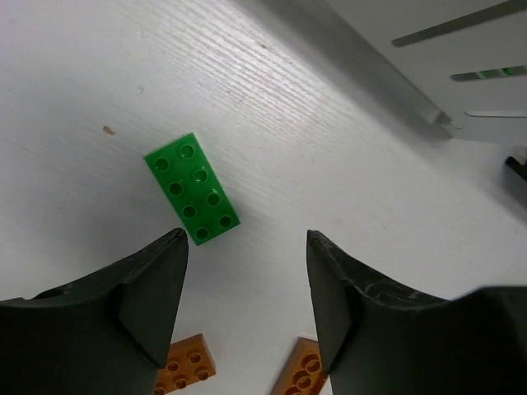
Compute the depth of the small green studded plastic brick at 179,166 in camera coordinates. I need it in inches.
7 inches.
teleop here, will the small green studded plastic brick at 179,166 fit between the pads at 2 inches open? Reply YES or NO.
YES.
